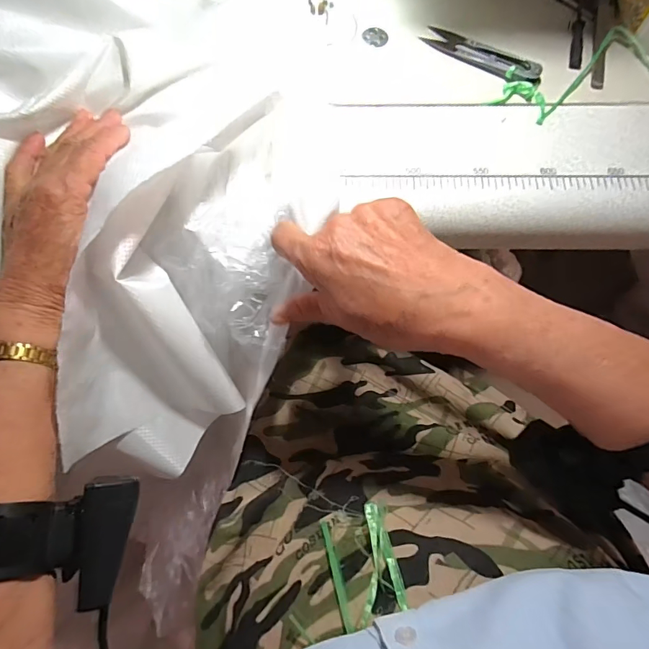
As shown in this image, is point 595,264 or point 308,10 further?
point 595,264

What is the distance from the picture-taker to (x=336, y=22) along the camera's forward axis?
371 millimetres

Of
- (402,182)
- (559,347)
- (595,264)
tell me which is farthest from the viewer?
(595,264)

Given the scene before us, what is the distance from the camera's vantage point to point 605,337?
0.236 m

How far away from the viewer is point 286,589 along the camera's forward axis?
1.032ft

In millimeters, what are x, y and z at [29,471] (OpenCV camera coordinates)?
(-161, 80, 239)

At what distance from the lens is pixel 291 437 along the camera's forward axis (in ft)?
1.428

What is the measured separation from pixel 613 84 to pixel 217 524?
0.486 m

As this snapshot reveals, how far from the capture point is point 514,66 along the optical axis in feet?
1.127

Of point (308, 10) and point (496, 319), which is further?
point (308, 10)

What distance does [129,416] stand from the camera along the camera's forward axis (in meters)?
0.319

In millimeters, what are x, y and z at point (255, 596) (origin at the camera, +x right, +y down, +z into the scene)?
(-51, 203, 327)

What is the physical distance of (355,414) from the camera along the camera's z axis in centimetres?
46.0

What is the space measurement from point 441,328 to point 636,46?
12.42 inches

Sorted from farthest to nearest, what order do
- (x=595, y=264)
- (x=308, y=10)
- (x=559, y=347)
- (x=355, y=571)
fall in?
(x=595, y=264)
(x=308, y=10)
(x=355, y=571)
(x=559, y=347)

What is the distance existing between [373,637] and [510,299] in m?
0.181

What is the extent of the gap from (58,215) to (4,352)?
91mm

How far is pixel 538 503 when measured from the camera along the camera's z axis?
336 mm

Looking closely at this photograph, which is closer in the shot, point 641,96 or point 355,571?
point 355,571

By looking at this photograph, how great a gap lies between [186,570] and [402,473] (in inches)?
9.57

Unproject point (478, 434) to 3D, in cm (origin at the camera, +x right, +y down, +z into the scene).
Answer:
(15.0, 10.7, 42.5)

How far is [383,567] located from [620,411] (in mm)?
164

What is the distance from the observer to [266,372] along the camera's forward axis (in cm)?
33.6
